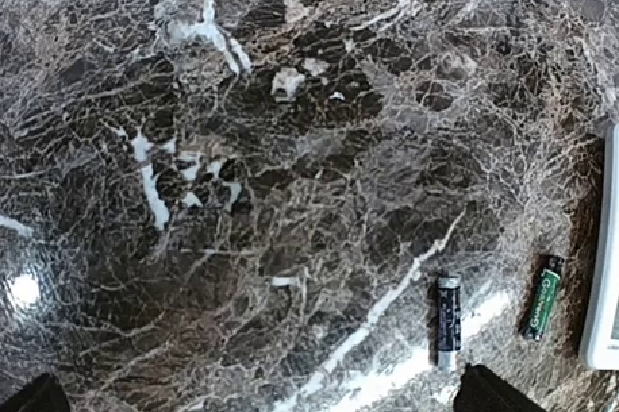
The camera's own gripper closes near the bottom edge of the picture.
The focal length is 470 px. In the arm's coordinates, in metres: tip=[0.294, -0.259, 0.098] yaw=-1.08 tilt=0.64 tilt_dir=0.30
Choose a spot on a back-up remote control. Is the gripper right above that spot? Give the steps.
Back-up remote control: at (618, 327)
Spot straight below the gripper: (233, 337)
Offset right in the image ≈ 0.190 m
Offset up in the image ≈ -0.018 m (measured in the arm's xy plane; from this camera angle, the point appears above the landing spot)
Image right, in the arm's axes = (cos(yaw), sin(yaw)) = (cos(-1.08), sin(-1.08)) = (0.471, -0.882)
Image up, in the arm's axes = (-sin(yaw), cos(yaw)) = (0.882, 0.471)
Move = offset right * image right + offset up * image up = 0.190 * (0.471, -0.882) + (-0.018) * (0.882, 0.471) = (0.074, -0.176) m
Target = tip + move = (0.294, -0.259) + (0.074, -0.176) = (0.368, -0.435) m
Length of the move = sqrt(0.074^2 + (-0.176)^2) = 0.191 m
Lined up (within 0.02 m)? 0.191 >= 0.02, so no
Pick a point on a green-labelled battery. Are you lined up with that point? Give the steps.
Green-labelled battery: at (552, 273)
Spot straight below the gripper: (233, 337)
Offset right in the image ≈ 0.152 m
Offset up in the image ≈ 0.015 m
Image right, in the arm's axes = (cos(yaw), sin(yaw)) = (cos(-1.08), sin(-1.08)) = (0.471, -0.882)
Image up, in the arm's axes = (-sin(yaw), cos(yaw)) = (0.882, 0.471)
Move = offset right * image right + offset up * image up = 0.152 * (0.471, -0.882) + 0.015 * (0.882, 0.471) = (0.085, -0.127) m
Target = tip + move = (0.294, -0.259) + (0.085, -0.127) = (0.379, -0.386) m
Length of the move = sqrt(0.085^2 + (-0.127)^2) = 0.153 m
Lined up (within 0.02 m)? 0.153 >= 0.02, so no
